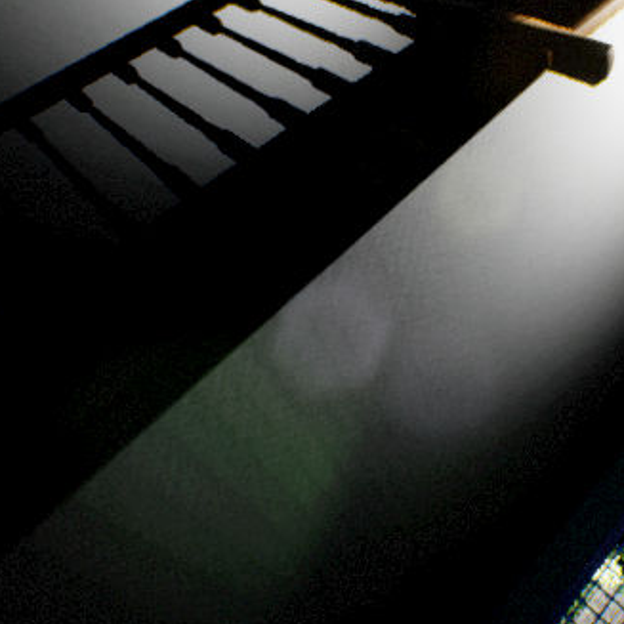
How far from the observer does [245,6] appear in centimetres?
238

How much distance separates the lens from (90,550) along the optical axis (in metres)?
1.63

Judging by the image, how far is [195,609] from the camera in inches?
82.1

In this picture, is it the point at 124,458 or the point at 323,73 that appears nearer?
the point at 124,458

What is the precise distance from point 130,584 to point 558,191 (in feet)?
6.02

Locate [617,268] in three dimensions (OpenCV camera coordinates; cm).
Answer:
(160, -22, 296)

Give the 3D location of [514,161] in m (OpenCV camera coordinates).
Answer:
(0.66, -0.48, 1.85)

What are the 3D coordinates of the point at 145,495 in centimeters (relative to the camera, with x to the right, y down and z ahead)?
(-39, 44, 164)

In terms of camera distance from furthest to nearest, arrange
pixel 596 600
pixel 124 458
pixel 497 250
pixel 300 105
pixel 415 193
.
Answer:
1. pixel 596 600
2. pixel 300 105
3. pixel 497 250
4. pixel 415 193
5. pixel 124 458

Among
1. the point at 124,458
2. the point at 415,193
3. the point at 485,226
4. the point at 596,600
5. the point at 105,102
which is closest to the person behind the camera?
the point at 124,458

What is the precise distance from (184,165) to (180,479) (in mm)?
4012

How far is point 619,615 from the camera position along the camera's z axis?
37.6 meters

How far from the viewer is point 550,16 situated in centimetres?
173

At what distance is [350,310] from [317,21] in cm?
430

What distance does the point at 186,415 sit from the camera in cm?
157

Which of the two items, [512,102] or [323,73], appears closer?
[512,102]

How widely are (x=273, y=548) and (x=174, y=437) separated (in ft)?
2.65

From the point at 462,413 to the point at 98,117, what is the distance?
181 centimetres

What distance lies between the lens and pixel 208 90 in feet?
16.4

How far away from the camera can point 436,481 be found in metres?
2.85

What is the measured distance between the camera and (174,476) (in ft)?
5.47

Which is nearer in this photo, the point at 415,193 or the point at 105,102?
the point at 415,193

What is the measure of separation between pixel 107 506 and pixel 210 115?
415 centimetres
